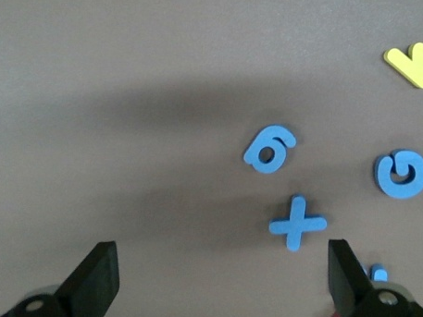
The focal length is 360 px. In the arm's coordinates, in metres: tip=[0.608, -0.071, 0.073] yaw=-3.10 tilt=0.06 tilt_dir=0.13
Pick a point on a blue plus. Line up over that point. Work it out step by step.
Blue plus: at (297, 223)
Spot straight below the gripper: (237, 191)
Offset right in the picture ≈ 0.039 m
Offset up in the picture ≈ -0.020 m
Picture right, in the arm's axes = (cos(yaw), sin(yaw)) = (cos(-3.10), sin(-3.10)) = (-0.999, -0.042)
Picture up, in the arm's axes = (-sin(yaw), cos(yaw)) = (0.042, -0.999)
Move = offset right × picture right + offset up × picture up = 0.039 × (-0.999, -0.042) + (-0.020) × (0.042, -0.999) = (-0.040, 0.018) m
New position = tip + move = (0.608, -0.071) + (-0.040, 0.018) = (0.568, -0.053) m
Length of the move = √((-0.040)² + 0.018²) = 0.044 m
Lined up already (within 0.02 m)? 0.044 ≥ 0.02, so no
